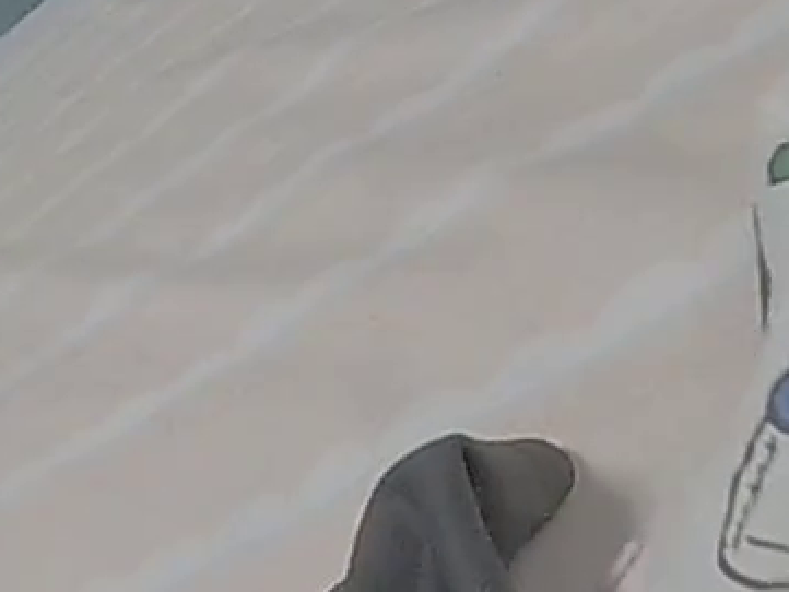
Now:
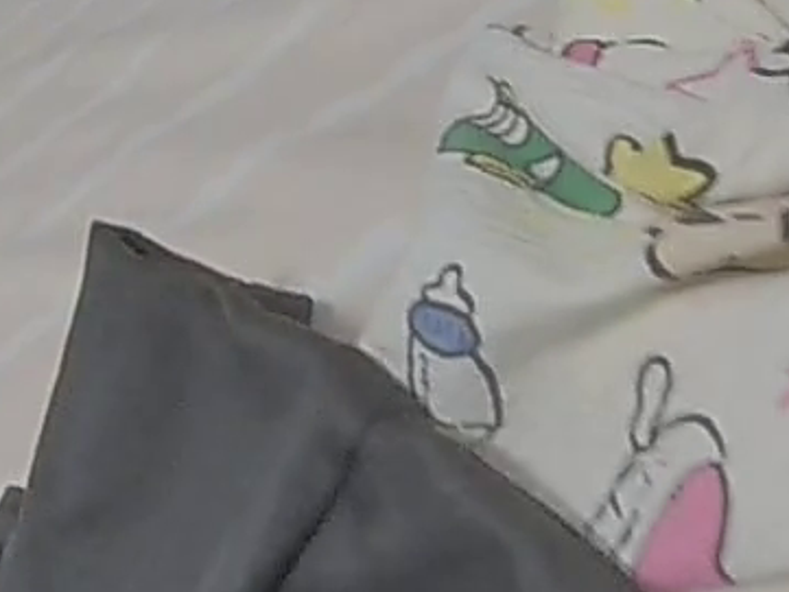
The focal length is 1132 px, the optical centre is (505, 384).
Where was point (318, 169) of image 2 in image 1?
[558, 198]
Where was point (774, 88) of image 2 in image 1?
out of view
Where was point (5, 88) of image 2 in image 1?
[162, 93]
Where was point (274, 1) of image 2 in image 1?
[479, 3]
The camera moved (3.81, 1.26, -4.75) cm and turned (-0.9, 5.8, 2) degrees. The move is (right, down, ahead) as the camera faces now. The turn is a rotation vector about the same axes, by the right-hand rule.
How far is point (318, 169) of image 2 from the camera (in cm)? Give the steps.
Match in image 1: (558, 198)
Lens distortion: small
Without the rotation = (558, 198) rotated by (0.9, -5.8, -2) degrees = (436, 180)
Parallax in x = 436 - 318 = 118 px
Pixels from centre = 436 - 505 = -69 px
Depth = (focal length · move right - pixels from centre · move ahead) / parallax = (1132 · 3.81 - (-69) · (-4.75)) / 118 = (4312.92 - 327.75) / 118 = 3985.17 / 118 = 33.8 cm
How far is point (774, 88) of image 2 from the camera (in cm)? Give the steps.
Match in image 1: out of view, so can't triangulate
Depth ≈ 17.9 cm
